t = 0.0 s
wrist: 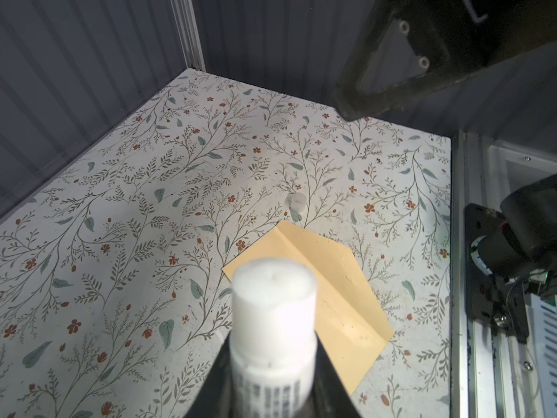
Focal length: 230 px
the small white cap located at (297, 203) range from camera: 42.9 centimetres.
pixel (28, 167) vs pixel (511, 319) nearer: Pixel (511, 319).
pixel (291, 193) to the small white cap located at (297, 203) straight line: 2.2 centimetres.
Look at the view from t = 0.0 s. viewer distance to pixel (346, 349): 30.6 centimetres.
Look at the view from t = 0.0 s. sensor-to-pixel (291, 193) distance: 44.0 centimetres.
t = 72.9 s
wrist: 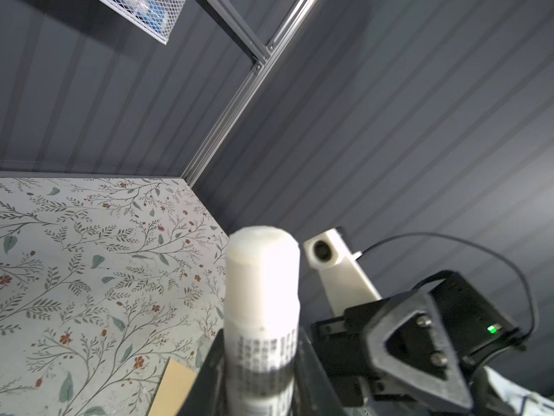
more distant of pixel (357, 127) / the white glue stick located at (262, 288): Pixel (357, 127).
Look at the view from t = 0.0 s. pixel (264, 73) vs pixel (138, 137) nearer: Pixel (138, 137).
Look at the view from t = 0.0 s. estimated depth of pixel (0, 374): 27.3 centimetres.
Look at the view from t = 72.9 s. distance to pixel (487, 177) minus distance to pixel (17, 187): 15.5 centimetres.
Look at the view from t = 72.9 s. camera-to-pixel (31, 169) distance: 44.1 centimetres.
